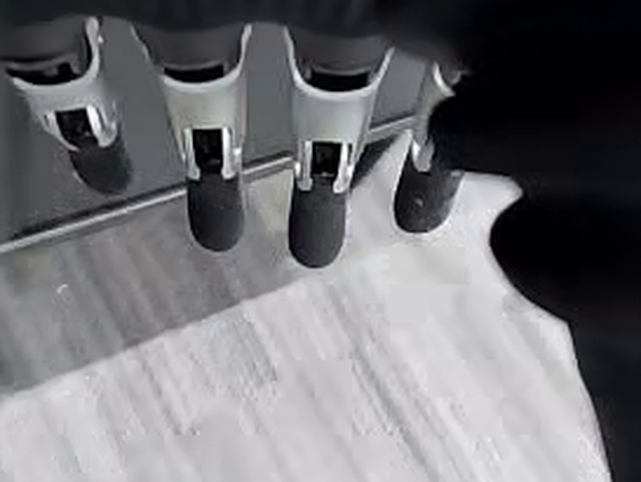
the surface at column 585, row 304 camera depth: 0.07 meters
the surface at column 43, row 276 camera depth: 0.69 meters
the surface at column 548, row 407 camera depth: 0.82 meters
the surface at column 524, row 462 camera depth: 0.78 meters
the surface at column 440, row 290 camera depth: 0.85 meters
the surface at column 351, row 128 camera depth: 0.15 meters
